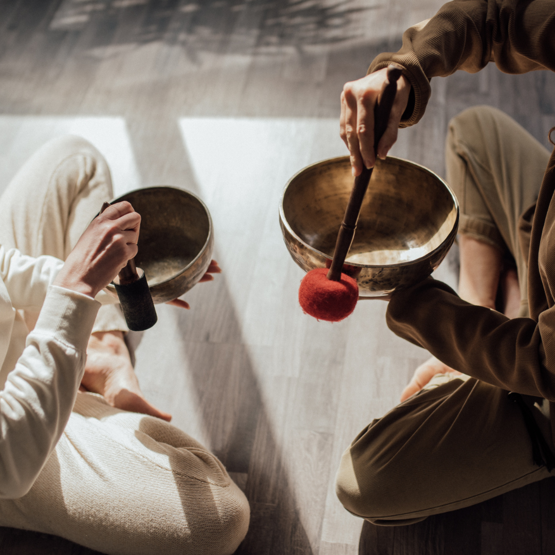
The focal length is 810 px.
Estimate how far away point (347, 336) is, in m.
1.449
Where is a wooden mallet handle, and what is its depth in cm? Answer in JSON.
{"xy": [364, 175], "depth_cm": 90.1}
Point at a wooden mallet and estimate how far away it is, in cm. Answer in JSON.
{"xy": [336, 283], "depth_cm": 92.6}
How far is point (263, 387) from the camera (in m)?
1.399
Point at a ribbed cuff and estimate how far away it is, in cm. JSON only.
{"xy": [68, 317], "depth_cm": 95.0}
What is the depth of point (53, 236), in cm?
136.5
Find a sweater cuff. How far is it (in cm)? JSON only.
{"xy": [415, 83], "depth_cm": 96.3}
